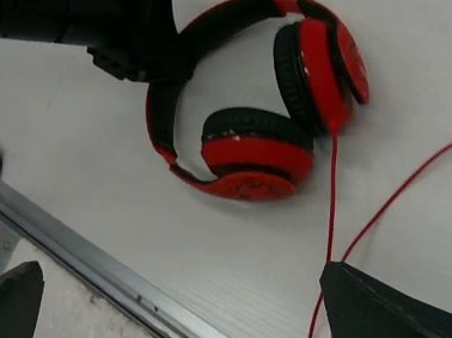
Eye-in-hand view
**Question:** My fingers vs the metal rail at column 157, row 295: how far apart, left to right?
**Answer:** 2.4 cm to the left, roughly.

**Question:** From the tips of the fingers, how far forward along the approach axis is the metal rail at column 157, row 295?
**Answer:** Still 13.9 cm.

